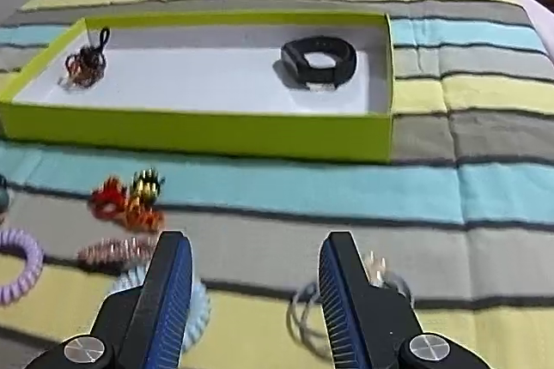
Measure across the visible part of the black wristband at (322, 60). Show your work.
True span ≈ 5.6 cm
Opposite edges: (281, 58), (356, 63)
Span in the image = √((356 - 281)² + (63 - 58)²) = 75 px
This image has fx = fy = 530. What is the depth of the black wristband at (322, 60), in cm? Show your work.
Distance from the camera = focal length × true span / span in the image = 530 × 5.6 / 75 = 39.6 cm
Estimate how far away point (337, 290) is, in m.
0.10
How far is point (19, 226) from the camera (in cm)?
29.4
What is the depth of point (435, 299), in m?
0.23
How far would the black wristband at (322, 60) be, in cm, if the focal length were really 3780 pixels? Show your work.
Distance from the camera = focal length × true span / span in the image = 3780 × 5.6 / 75 = 282.2 cm
